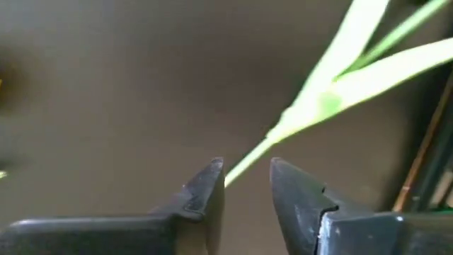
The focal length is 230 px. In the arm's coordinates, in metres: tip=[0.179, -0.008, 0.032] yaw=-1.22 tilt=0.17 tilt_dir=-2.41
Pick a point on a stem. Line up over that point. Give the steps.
Stem: pixel (266, 144)
Going straight down, the gripper lands at: (243, 124)
Gap right in the image ≈ 0.016 m
Gap up in the image ≈ -0.017 m
Image right, in the arm's axes = (cos(yaw), sin(yaw)) = (cos(-1.22), sin(-1.22)) = (0.344, -0.939)
Image up, in the arm's axes = (-sin(yaw), cos(yaw)) = (0.939, 0.344)
Move = gap right × image right + gap up × image up = 0.016 × (0.344, -0.939) + (-0.017) × (0.939, 0.344) = (-0.010, -0.021) m
New position = tip + move = (0.179, -0.008) + (-0.010, -0.021) = (0.169, -0.029) m
Length of the move = √((-0.010)² + (-0.021)²) = 0.023 m
Lined up to begin with (within 0.02 m)? 0.023 ≥ 0.02, so no
